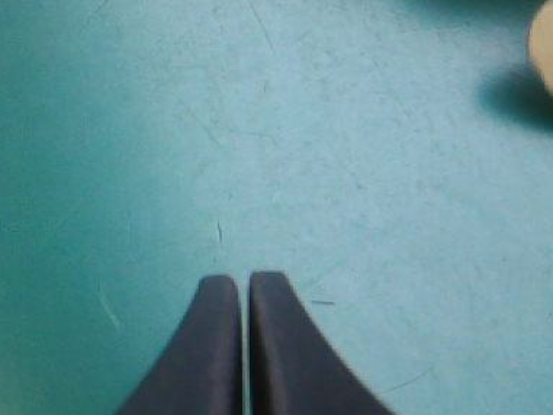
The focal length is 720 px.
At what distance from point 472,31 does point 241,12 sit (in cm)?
10.6

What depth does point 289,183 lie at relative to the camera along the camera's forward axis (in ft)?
1.005

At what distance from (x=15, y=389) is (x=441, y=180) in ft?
0.628

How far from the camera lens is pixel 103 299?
0.954 ft

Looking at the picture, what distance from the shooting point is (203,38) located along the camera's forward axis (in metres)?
0.320

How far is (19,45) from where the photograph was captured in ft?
1.034

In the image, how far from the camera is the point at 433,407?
0.945 feet

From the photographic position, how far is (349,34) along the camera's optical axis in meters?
0.325

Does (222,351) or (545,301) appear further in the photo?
(545,301)

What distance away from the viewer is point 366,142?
312 millimetres

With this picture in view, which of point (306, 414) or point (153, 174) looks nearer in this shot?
point (306, 414)

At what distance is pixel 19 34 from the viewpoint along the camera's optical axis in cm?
31.6

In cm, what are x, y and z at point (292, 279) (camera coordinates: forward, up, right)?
(29.7, -2.9, 0.6)

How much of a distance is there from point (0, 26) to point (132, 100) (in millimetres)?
72

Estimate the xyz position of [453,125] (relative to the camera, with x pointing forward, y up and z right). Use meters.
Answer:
(0.316, 0.036, 0.077)

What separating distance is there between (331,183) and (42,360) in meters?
0.136

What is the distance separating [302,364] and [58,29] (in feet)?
0.886

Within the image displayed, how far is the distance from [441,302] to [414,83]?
9.6 centimetres

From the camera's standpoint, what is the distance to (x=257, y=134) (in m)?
0.311

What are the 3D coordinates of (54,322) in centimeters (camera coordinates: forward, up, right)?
(28.8, -4.6, -8.8)

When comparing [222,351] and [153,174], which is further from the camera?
[153,174]
